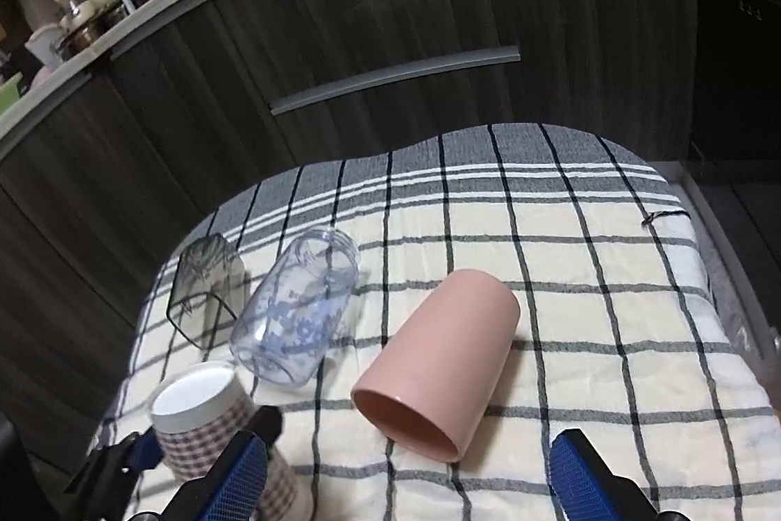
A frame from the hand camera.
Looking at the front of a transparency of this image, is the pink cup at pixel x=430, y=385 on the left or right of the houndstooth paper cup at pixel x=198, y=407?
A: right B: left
A: right
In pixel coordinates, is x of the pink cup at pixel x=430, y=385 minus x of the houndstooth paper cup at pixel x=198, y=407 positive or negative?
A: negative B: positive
B: positive
